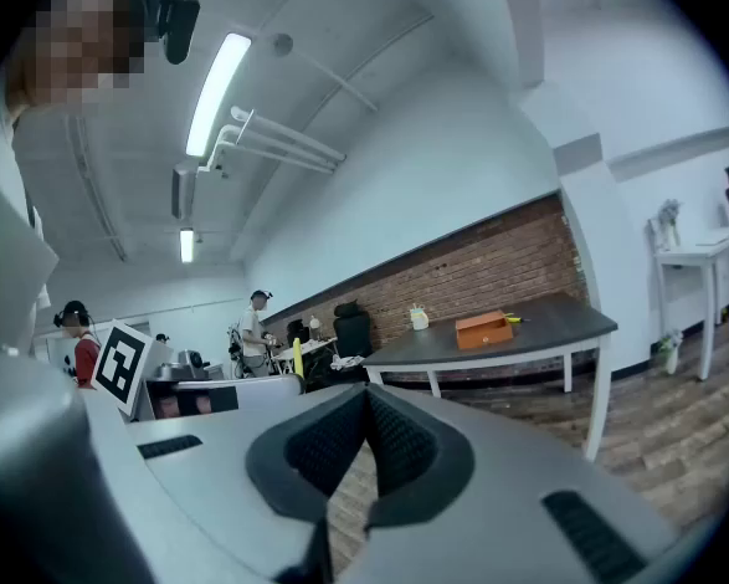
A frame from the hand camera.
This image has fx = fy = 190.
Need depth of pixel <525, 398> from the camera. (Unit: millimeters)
1060 millimeters
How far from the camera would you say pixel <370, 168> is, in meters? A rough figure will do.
1.76 meters
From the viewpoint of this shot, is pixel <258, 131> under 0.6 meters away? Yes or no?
no
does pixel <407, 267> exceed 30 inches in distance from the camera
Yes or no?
yes
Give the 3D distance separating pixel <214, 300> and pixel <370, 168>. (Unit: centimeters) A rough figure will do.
431 centimeters
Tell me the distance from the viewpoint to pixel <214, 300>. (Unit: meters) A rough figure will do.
3.68 meters
